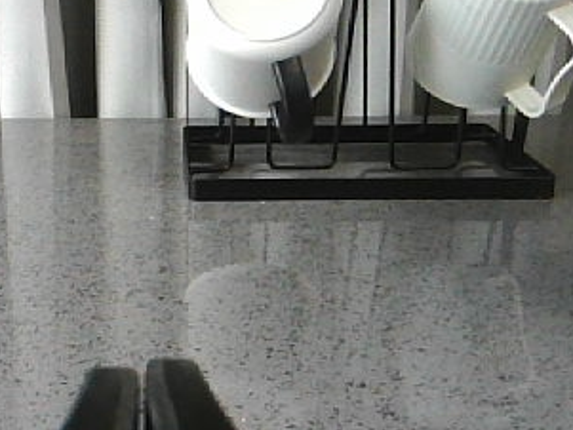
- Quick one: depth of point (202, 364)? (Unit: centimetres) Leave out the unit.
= 39
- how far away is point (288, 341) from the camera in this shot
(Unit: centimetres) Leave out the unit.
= 41
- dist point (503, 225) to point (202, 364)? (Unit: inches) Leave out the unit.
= 9
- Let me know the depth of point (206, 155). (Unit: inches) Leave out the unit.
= 26
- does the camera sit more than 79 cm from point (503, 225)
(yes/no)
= No
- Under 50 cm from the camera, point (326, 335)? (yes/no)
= Yes
